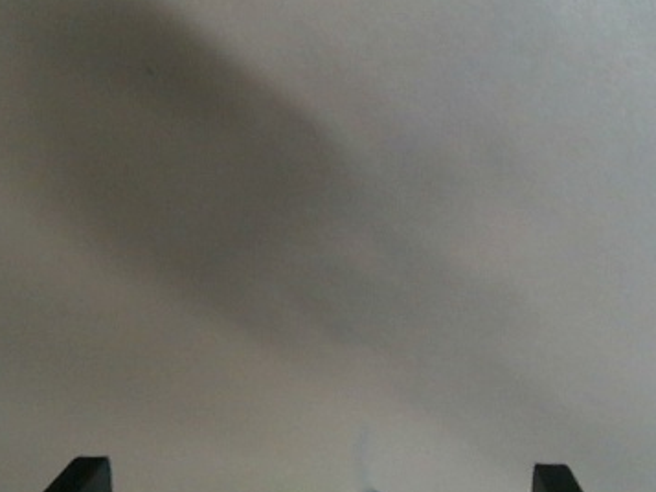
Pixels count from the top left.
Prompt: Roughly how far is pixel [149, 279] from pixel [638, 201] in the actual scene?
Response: approx. 11.1 inches

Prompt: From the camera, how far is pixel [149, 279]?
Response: approx. 15.7 inches

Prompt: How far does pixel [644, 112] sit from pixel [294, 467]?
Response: approx. 13.5 inches

